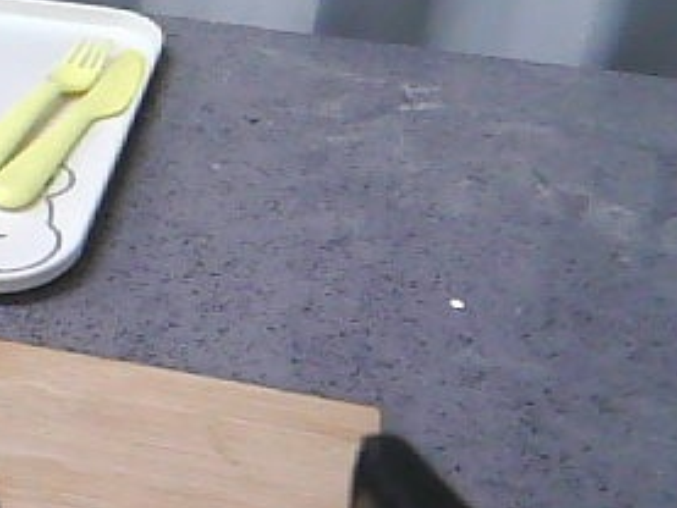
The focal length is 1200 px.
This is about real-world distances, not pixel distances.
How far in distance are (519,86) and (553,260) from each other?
0.166 m

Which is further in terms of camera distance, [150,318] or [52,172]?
[52,172]

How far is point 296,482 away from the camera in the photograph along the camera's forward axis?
15.04 inches

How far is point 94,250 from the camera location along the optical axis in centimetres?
49.7

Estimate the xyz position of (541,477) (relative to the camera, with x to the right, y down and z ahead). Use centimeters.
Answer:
(6.7, 7.6, 42.8)

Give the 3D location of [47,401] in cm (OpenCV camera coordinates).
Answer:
(-9.6, 5.0, 39.4)

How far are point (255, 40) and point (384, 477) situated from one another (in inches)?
23.69

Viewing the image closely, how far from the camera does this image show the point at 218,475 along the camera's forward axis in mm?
379

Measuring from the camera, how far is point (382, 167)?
58.7 centimetres

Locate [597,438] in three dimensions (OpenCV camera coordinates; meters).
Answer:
(0.090, 0.065, 0.449)

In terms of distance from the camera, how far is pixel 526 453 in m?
0.436

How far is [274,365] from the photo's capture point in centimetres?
45.4

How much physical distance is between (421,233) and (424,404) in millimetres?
116

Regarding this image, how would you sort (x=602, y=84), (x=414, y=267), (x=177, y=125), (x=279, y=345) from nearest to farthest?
(x=279, y=345)
(x=414, y=267)
(x=177, y=125)
(x=602, y=84)

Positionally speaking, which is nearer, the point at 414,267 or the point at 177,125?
the point at 414,267

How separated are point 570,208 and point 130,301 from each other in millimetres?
218

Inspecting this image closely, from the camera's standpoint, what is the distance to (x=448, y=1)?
2.462 feet

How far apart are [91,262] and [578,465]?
7.97 inches

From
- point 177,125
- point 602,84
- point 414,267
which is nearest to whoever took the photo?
point 414,267

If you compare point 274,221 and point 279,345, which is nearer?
point 279,345

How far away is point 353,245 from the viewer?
0.528m

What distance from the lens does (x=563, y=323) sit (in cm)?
50.2

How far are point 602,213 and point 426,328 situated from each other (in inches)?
5.25
